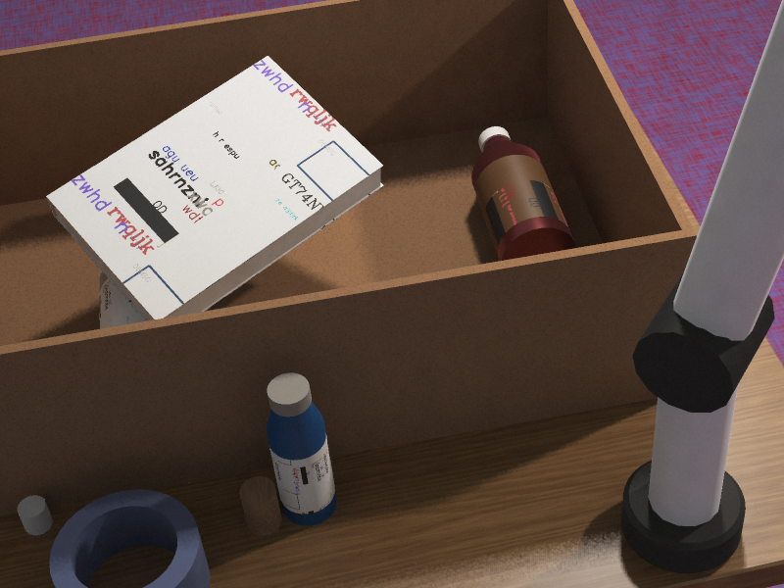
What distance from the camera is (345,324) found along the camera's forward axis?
964 mm

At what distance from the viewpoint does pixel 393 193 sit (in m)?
1.29

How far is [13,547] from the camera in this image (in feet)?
3.33

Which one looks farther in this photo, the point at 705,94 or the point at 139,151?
the point at 705,94

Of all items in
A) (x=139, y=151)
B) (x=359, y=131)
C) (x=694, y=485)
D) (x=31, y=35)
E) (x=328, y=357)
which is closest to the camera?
(x=694, y=485)

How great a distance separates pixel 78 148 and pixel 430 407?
47.6 cm

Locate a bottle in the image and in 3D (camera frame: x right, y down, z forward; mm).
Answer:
(300,452), at (-65, 113, 952)

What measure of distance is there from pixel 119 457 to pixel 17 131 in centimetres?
40.2

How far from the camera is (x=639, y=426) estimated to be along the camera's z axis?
1058mm

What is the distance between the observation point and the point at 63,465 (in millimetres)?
1012

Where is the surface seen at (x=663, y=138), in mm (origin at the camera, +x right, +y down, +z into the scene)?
(509, -291, 2497)

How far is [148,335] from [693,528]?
1.337 ft

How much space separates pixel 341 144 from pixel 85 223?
22.5 centimetres

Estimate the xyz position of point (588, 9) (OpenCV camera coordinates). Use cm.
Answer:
(41.9, -60.7, 284.3)

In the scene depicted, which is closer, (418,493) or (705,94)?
(418,493)

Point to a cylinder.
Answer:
(261,506)

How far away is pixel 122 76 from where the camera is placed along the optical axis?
124.6 centimetres

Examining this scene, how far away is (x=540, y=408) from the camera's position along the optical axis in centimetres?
106.2

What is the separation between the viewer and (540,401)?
1.06 m
